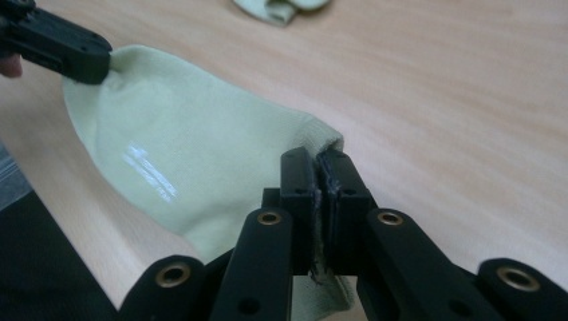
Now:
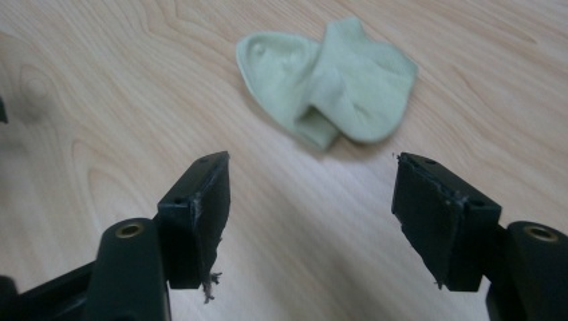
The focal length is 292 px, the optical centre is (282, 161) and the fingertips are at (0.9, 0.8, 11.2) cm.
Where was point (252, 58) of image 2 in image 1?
out of view
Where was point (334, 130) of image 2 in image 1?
[291, 8]
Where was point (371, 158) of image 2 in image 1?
[318, 20]
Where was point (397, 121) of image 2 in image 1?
out of view
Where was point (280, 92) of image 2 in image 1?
out of view
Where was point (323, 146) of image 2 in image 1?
[284, 16]
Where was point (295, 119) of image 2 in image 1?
[265, 4]
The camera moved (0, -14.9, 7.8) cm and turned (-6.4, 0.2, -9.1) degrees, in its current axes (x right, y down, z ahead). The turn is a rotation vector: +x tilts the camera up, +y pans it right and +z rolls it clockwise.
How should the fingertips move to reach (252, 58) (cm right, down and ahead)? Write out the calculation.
Match in image 1: out of view, so can't triangulate
Depth ≈ 19.8 cm
Right of the camera = (x - centre x) · depth / focal length = (252 - 282) · 19.8 / 292 = -2.0 cm
Down from the camera = (y - centre y) · depth / focal length = (58 - 161) · 19.8 / 292 = -7.0 cm
Offset = (right, down, depth) - fingertips = (-2.0, -7.0, 19.8) - (0.9, 0.8, 11.2) = (-2.9, -7.8, 8.6) cm
Between the fingers? no
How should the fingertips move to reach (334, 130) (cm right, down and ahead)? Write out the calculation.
Match in image 1: (291, 8)
Lens distortion: small
Without the rotation = (291, 8) rotated by (6.4, -0.2, 9.1) degrees = (319, -33)
Parallax in y = -33 - 130 = -163 px
Pixels from centre = -33 - 161 = -194 px
Depth = (focal length · move down - pixels from centre · move ahead) / parallax = (292 · (-14.9) - (-194) · 7.8) / (-163) = (-4350.8 - (-1513.2)) / (-163) = -2837.6 / (-163) = 17.4 cm
Right of the camera = (x - centre x) · depth / focal length = (334 - 282) · 17.4 / 292 = 3.1 cm
Down from the camera = (y - centre y) · depth / focal length = (130 - 161) · 17.4 / 292 = -1.8 cm
Offset = (right, down, depth) - fingertips = (3.1, -1.8, 17.4) - (0.9, 0.8, 11.2) = (2.2, -2.6, 6.2) cm
Between the fingers? no
